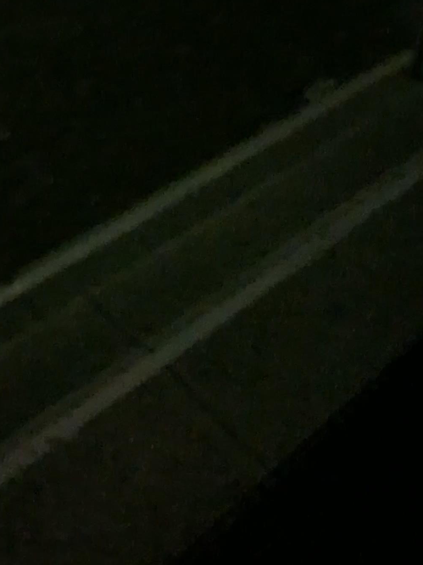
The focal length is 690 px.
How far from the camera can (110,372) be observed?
5.21 ft

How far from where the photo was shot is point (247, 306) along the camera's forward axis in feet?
5.49

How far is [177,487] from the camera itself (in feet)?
4.50

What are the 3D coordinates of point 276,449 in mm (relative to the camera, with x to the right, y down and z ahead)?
(133, 342, 1423)

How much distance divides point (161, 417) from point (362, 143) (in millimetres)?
1316

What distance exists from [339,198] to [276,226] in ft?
0.74

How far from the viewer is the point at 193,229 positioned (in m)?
2.14

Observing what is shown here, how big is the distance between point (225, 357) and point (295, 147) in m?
1.16

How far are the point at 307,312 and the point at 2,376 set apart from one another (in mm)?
776

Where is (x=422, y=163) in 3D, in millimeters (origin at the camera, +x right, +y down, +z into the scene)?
(633, -358, 2064)

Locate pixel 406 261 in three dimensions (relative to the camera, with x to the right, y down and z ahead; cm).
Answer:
(50, -5, 176)

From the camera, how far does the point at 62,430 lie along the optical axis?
4.76ft

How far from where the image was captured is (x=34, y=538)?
1.30 m

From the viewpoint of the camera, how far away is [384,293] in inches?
66.6

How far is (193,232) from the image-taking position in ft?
6.98

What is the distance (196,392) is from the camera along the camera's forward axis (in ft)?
4.97
